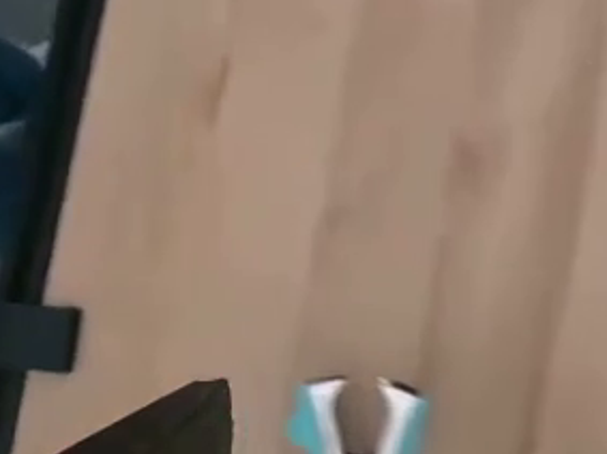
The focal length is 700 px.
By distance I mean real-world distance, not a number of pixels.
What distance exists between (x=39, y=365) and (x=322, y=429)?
0.115m

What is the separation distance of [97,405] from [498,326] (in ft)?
0.506

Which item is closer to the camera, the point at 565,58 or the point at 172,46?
the point at 565,58

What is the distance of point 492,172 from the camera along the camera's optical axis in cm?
25.2

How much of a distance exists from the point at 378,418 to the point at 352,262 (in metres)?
0.058

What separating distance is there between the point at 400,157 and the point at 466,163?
0.025 metres

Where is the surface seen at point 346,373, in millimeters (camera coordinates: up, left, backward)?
(-54, -16, -252)

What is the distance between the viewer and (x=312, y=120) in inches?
10.71

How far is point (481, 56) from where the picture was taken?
10.27 inches

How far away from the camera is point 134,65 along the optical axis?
293 mm

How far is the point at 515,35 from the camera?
0.851ft

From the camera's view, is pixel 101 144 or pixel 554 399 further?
pixel 101 144

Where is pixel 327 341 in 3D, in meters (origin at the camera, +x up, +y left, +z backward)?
(-0.043, -0.009, -0.256)

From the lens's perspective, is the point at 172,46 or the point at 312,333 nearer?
the point at 312,333

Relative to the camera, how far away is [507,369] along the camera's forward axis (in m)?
0.239

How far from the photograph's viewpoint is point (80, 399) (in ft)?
0.900

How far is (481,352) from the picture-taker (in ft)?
0.794

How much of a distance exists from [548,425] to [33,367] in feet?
0.632

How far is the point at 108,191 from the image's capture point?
28.6 cm

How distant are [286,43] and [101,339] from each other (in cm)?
13.5

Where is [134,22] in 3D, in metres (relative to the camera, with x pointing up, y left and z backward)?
(0.081, 0.066, -0.297)

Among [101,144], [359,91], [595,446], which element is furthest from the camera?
[101,144]

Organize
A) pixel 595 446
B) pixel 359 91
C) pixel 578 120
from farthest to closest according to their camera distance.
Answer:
pixel 359 91 → pixel 578 120 → pixel 595 446
